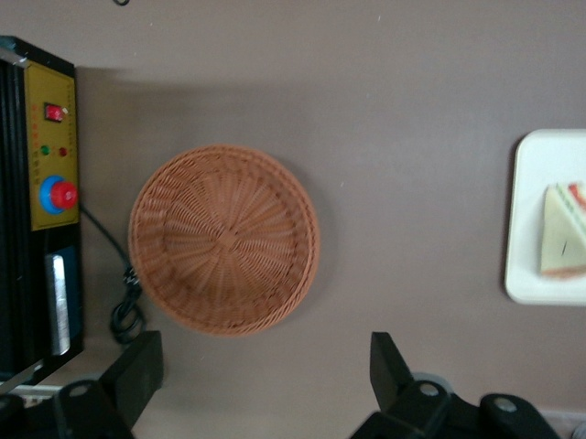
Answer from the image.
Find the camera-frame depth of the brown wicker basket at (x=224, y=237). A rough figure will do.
roughly 57 centimeters
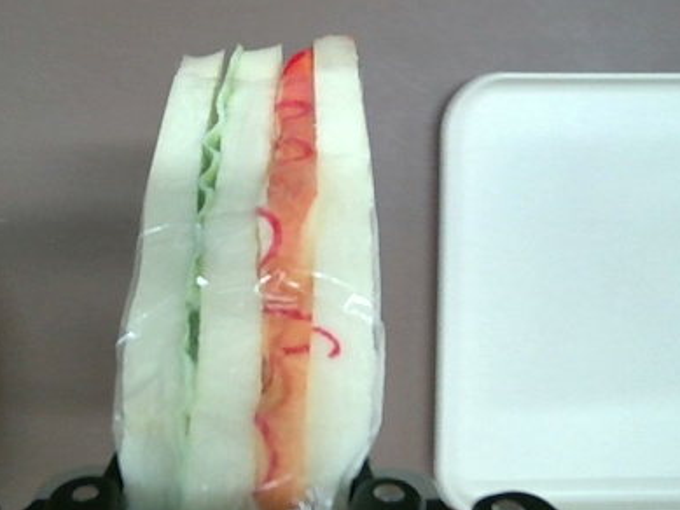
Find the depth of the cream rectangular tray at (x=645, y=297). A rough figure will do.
roughly 42 centimeters
